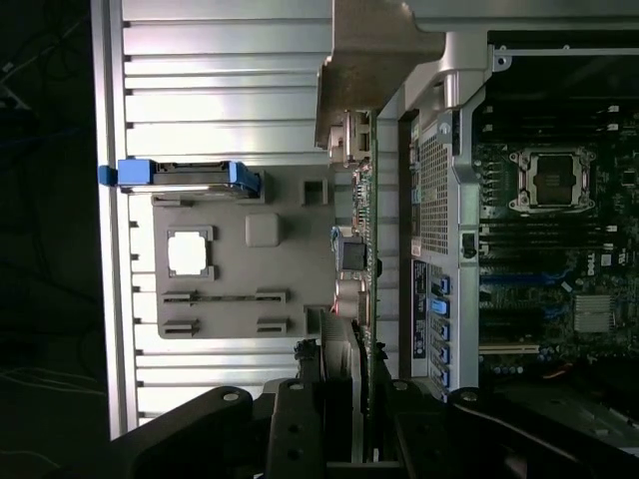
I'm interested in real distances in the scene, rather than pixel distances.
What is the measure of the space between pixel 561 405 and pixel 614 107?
33.6cm

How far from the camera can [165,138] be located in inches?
18.77

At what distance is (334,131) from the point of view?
0.143m

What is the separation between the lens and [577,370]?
425 millimetres

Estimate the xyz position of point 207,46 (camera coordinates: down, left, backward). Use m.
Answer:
(-0.239, 0.134, -0.470)

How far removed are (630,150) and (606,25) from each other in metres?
0.150

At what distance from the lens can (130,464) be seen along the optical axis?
73 mm

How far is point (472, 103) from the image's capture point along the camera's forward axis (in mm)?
321

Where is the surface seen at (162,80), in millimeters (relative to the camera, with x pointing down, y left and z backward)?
(-199, 189, -473)

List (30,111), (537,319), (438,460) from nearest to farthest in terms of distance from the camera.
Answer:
(438,460), (537,319), (30,111)

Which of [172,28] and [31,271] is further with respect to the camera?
[31,271]

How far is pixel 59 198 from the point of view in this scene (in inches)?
51.64

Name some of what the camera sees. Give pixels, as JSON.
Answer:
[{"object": "gpu", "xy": [361, 250]}]

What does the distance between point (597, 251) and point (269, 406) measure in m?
0.497

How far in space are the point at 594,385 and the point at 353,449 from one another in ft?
1.344

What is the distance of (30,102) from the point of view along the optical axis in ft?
4.302

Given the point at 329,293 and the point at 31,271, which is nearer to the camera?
the point at 329,293

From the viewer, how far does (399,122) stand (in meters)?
0.457
